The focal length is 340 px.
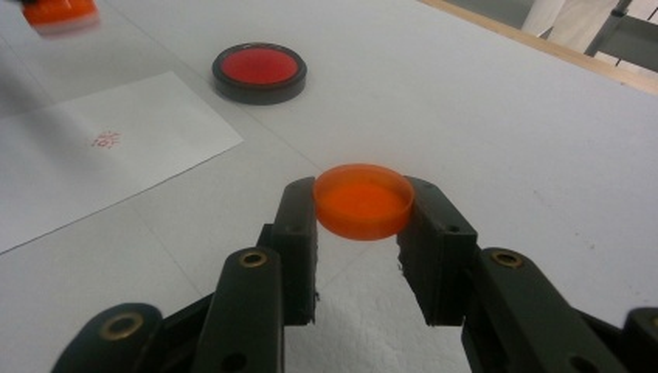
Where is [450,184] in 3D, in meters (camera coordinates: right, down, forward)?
(0.073, -0.001, 0.200)

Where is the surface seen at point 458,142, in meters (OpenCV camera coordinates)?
(0.088, -0.030, 0.229)

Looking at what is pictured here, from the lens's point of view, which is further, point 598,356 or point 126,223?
point 126,223

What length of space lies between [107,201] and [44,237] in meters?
0.029

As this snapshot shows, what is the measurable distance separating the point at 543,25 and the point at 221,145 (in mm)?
2014

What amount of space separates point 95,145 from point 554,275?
10.14 inches

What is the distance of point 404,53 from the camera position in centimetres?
31.1

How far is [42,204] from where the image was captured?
0.541ft

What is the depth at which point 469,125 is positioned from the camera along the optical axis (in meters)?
0.243

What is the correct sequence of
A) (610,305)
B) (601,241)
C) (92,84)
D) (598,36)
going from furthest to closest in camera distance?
(598,36)
(92,84)
(601,241)
(610,305)

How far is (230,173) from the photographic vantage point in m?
0.190

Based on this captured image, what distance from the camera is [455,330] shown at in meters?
0.141

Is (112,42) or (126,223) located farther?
(112,42)

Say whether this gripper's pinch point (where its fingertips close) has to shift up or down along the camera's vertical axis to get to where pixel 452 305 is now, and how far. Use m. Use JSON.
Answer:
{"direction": "down", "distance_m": 0.019}

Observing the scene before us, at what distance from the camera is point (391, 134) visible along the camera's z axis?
22.7cm

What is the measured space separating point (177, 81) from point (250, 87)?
0.061 m

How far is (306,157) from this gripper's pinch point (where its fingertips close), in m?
0.097

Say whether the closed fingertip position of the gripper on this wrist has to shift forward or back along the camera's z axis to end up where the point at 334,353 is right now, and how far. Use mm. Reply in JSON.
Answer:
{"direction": "forward", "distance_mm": 19}

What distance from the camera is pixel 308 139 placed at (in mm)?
216

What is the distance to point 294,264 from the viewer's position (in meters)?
0.065

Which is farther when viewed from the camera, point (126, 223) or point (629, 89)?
point (629, 89)

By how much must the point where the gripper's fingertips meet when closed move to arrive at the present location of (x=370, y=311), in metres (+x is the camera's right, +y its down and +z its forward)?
(0.009, 0.047, 0.031)

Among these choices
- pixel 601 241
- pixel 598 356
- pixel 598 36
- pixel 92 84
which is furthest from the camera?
pixel 598 36

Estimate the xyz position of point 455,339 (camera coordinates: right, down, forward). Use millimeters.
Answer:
(52, 63, 138)

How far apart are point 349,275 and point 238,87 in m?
0.149

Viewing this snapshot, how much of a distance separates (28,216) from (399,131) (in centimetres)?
21.1

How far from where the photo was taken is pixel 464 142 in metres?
0.229
